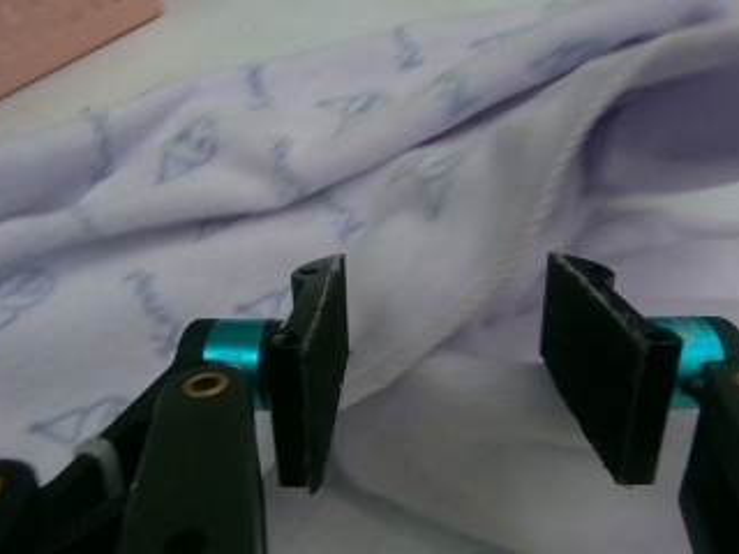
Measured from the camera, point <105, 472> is 2.5 inches away.
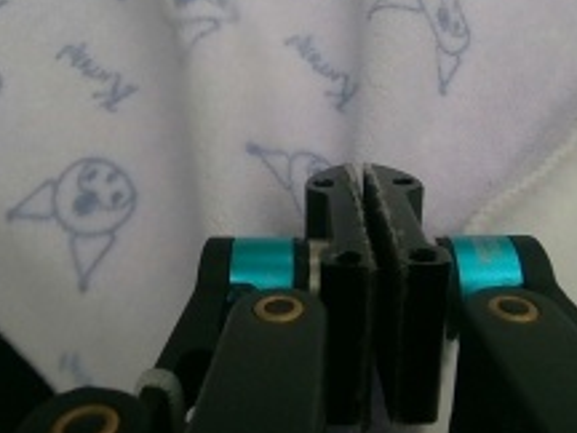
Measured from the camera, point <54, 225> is 5.0 inches away.
